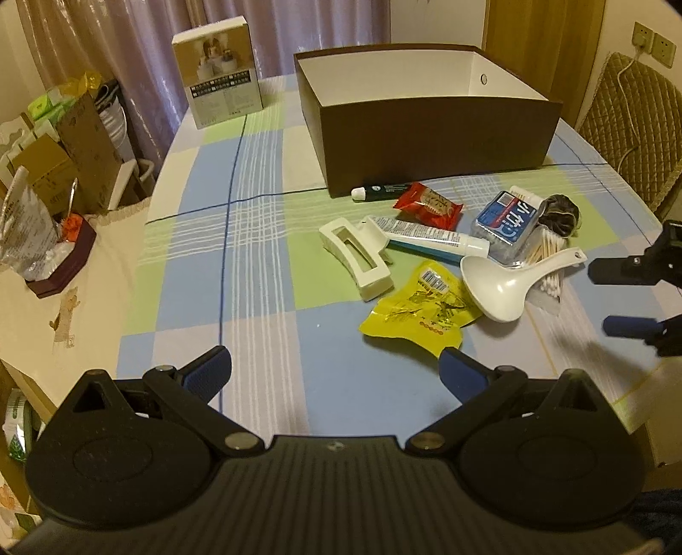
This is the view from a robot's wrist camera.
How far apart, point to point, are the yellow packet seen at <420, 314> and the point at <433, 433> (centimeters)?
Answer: 19 centimeters.
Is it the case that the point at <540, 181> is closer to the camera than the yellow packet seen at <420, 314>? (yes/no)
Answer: No.
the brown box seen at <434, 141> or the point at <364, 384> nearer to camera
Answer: The point at <364, 384>.
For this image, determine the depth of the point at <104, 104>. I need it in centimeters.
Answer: 97 centimeters.
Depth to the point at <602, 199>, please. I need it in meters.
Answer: 0.36 meters.
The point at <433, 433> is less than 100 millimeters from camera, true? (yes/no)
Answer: Yes.
